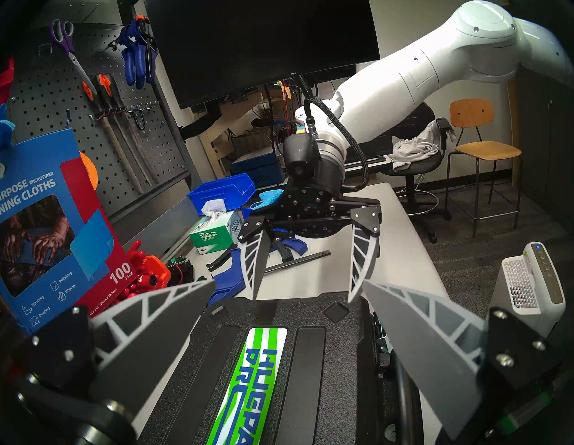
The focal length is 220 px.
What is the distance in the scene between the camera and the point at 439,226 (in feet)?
5.849

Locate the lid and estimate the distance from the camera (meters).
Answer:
(313, 360), 0.184 meters

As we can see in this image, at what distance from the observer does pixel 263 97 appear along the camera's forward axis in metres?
0.954

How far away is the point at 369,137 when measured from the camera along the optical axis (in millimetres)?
315

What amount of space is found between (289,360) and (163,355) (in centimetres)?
15.0

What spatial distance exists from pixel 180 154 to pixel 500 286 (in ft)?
4.736

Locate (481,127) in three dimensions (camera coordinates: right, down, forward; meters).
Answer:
(2.003, -0.981, 1.931)

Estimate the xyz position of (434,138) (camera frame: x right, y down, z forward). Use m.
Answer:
(1.117, -0.638, 1.551)

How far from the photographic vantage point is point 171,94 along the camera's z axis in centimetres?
79.6

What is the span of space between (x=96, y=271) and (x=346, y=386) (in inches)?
12.74

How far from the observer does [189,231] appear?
2.238 ft

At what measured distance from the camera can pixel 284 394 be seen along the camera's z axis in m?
0.164

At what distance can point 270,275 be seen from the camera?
1.572 feet

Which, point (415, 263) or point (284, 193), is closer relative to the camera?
point (284, 193)

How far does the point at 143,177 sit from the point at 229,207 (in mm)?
247

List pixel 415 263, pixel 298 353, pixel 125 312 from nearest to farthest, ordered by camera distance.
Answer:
1. pixel 125 312
2. pixel 298 353
3. pixel 415 263

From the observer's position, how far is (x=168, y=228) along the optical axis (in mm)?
596

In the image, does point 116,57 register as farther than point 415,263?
Yes
